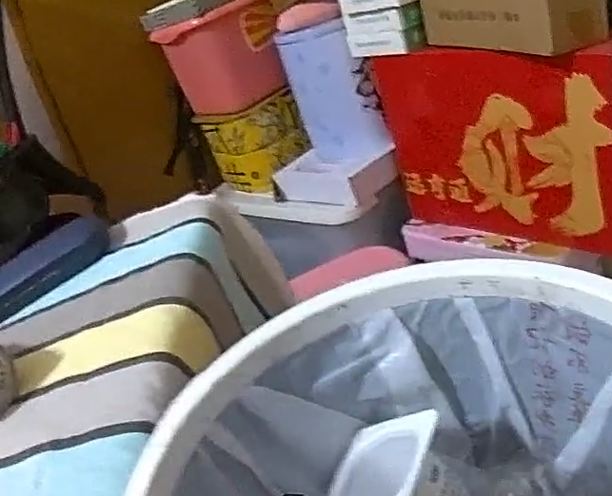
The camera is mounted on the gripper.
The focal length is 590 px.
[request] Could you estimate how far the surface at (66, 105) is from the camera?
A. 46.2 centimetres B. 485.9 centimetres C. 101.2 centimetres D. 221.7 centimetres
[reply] C. 101.2 centimetres
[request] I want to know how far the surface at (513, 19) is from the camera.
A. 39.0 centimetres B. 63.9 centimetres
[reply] B. 63.9 centimetres
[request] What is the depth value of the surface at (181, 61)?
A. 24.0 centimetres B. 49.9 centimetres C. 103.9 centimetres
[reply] C. 103.9 centimetres
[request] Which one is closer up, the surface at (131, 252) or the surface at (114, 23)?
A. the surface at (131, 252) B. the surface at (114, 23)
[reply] A. the surface at (131, 252)
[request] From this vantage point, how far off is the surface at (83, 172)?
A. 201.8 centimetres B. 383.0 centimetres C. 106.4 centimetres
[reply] C. 106.4 centimetres
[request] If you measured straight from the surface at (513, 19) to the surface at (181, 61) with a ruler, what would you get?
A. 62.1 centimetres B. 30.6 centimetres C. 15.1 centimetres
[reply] A. 62.1 centimetres
